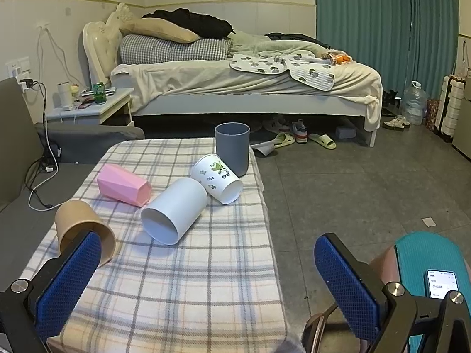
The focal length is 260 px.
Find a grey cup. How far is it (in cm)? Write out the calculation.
Position in the image: (231, 137)
Endpoints: (216, 149), (248, 149)
Span in the image = 248 - 216 = 32 px
True span ≈ 6.6 cm
Depth = focal length * true span / span in the image = 260 * 6.6 / 32 = 53.6 cm
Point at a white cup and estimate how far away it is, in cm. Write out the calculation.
Position in the image: (210, 170)
Endpoints: (198, 160), (237, 197)
Span in the image = sqrt((237 - 198)^2 + (197 - 160)^2) = 54 px
True span ≈ 10.0 cm
Depth = focal length * true span / span in the image = 260 * 10.0 / 54 = 48.1 cm
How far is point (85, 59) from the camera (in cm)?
161.4
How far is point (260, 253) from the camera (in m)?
0.356
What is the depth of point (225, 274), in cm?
32.7
